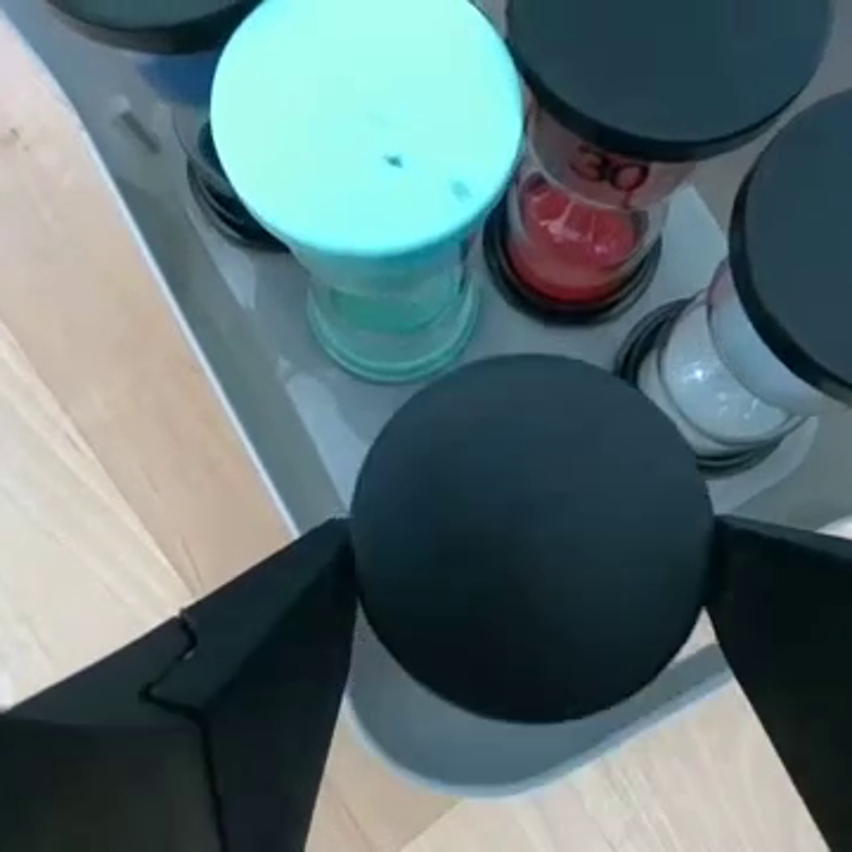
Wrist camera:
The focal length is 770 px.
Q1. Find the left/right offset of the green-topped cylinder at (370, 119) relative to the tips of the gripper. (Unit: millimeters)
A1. 24 millimeters to the left

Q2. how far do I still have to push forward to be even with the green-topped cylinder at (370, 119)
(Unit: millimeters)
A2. 22 millimeters

